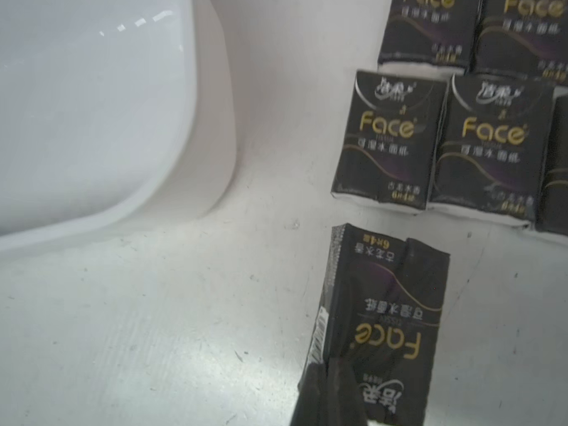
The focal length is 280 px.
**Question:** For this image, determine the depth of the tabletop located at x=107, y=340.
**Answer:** roughly 17.5 cm

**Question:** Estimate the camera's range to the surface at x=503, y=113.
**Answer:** roughly 12.0 cm

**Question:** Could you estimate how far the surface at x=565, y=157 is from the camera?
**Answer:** roughly 11.3 cm

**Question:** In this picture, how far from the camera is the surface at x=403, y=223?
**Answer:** roughly 14.5 cm

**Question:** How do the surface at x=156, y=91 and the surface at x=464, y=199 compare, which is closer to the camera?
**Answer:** the surface at x=464, y=199

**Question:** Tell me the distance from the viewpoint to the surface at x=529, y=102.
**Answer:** roughly 11.9 cm

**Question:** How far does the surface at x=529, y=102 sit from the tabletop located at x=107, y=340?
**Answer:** roughly 25.3 cm

